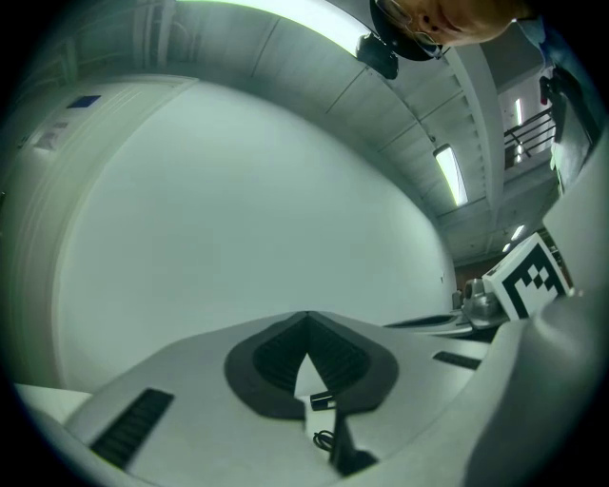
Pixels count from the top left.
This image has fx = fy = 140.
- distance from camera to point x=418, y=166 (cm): 148
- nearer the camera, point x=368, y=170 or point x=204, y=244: point x=204, y=244
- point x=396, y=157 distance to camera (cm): 140
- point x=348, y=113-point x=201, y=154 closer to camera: point x=201, y=154
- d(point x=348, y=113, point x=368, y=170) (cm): 60
